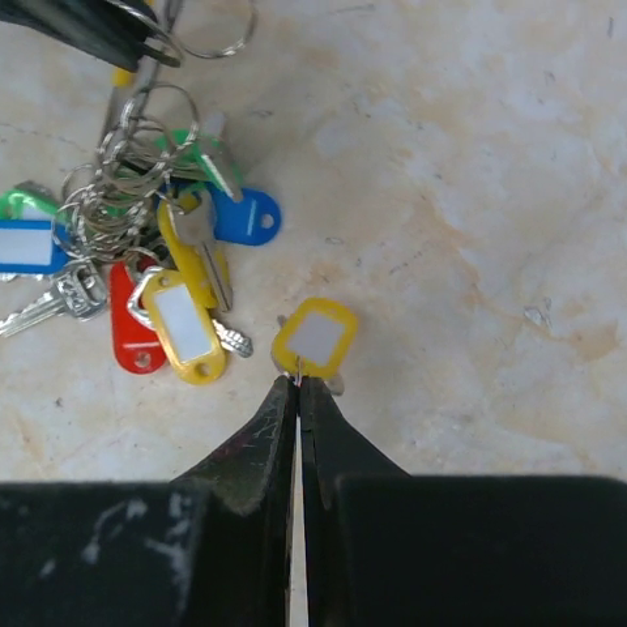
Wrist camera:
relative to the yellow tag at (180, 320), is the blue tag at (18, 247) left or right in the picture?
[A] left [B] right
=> [A] left
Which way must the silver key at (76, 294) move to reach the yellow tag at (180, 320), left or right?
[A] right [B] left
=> [A] right
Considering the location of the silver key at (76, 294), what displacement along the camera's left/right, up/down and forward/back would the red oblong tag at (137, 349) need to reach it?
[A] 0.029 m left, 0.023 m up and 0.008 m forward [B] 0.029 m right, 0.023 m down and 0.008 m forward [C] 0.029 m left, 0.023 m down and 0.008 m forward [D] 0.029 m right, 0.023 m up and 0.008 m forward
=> [A] 0.029 m left, 0.023 m up and 0.008 m forward
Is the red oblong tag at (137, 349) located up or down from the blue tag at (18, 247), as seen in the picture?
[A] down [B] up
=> [A] down
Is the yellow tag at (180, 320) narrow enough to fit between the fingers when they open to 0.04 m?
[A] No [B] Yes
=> [B] Yes
